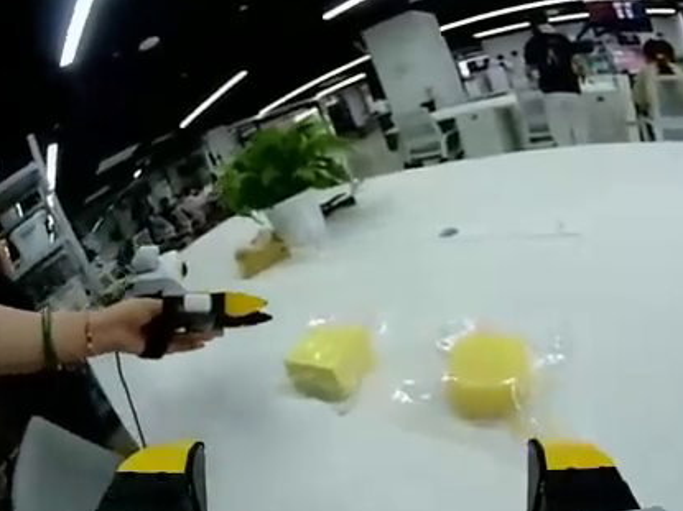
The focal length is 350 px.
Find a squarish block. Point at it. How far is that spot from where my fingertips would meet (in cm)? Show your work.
Where the fingertips would meet: at (394, 435), depth ≈ 12.8 cm
Squarish block: at (333, 360), depth ≈ 36.5 cm
Forward = object depth - fingertip depth = 36.5 - 12.8 = 23.7 cm
Right of the fingertips ≈ -4.5 cm
Down from the fingertips ≈ 1.6 cm
Total distance = √(forward² + right² + down²) = √(23.7² + (-4.5)² + 1.6²) = 24.2 cm
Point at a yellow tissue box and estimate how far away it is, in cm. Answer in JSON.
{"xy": [260, 253], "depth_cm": 83.9}
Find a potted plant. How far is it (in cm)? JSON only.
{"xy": [283, 168], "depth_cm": 80.3}
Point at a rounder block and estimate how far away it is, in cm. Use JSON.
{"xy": [489, 373], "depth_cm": 27.4}
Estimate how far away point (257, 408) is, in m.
0.40
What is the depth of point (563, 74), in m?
1.92
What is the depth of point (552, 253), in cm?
44.7
